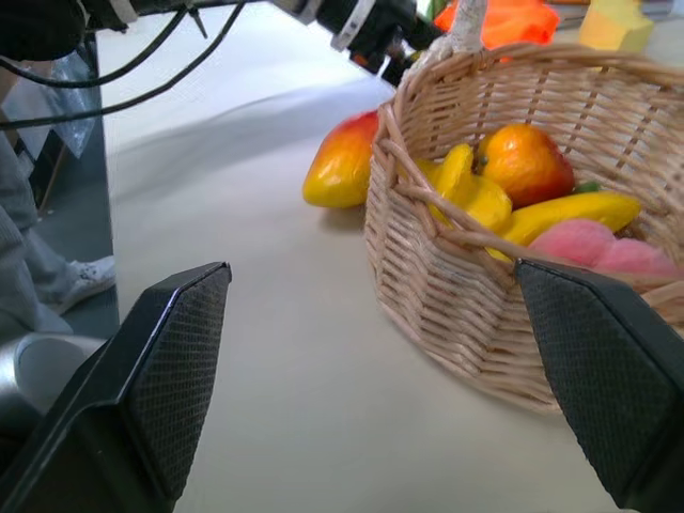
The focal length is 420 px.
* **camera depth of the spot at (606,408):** 3 in
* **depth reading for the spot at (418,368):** 9 in
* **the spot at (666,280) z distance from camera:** 6 in
